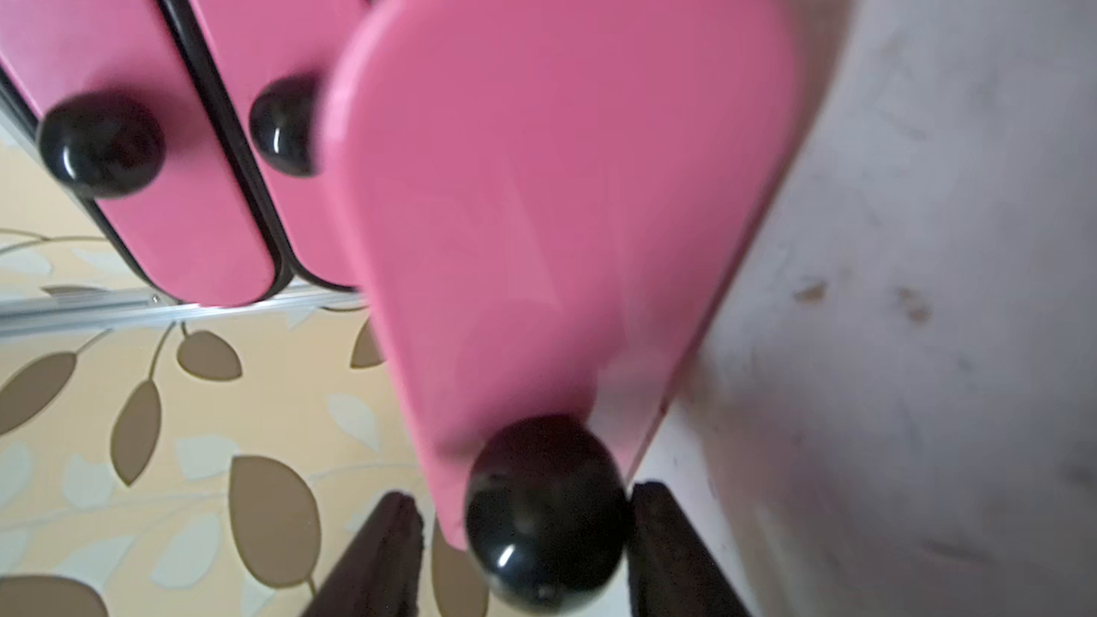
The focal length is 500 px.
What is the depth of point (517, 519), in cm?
7.8
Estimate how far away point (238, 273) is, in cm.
20.1
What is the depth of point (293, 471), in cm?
56.1
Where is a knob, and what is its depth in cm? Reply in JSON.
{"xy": [545, 515], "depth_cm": 7.8}
